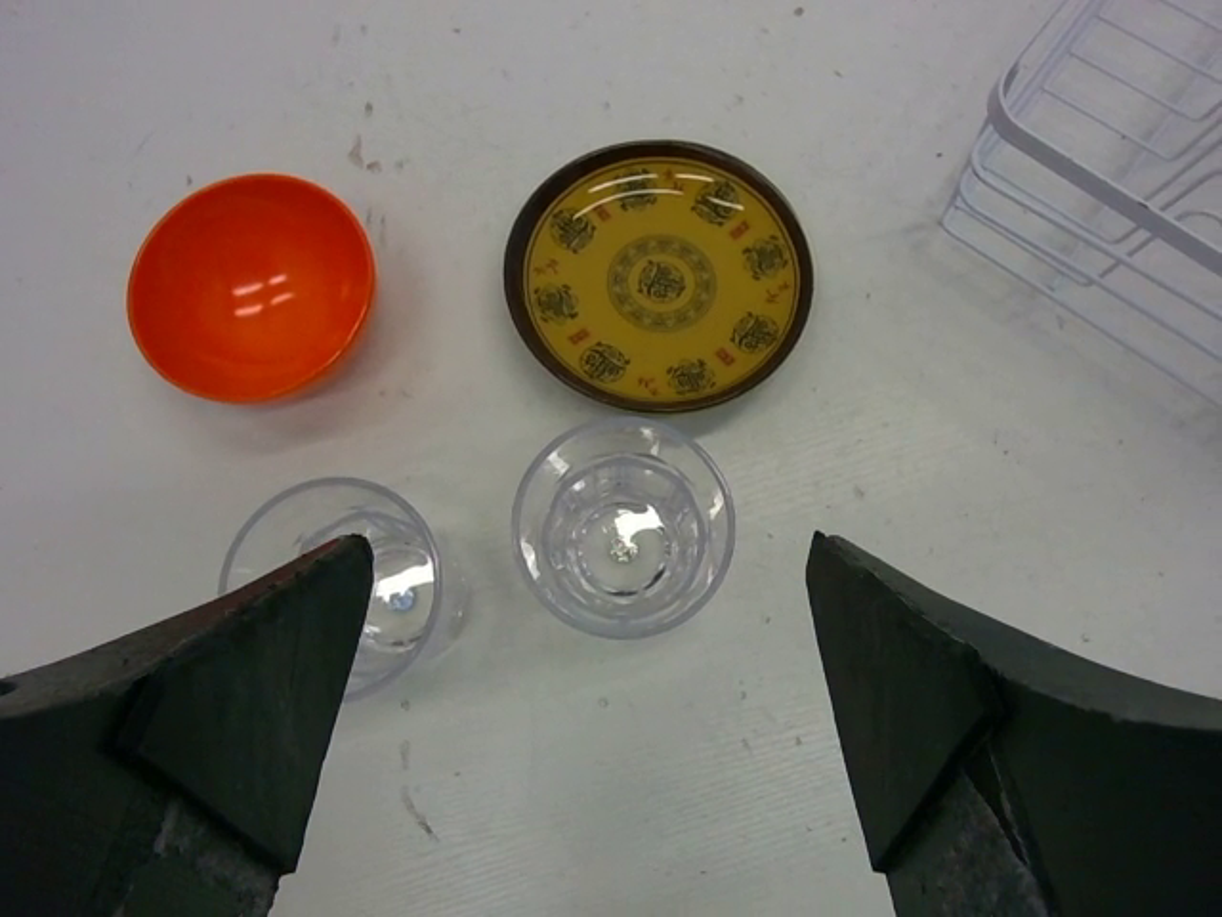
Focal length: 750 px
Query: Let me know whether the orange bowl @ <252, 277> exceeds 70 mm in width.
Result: yes
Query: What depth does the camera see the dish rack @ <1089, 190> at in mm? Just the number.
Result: 284
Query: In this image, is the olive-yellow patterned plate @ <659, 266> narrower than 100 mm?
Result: no
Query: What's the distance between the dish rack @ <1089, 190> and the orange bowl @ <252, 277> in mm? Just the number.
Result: 371
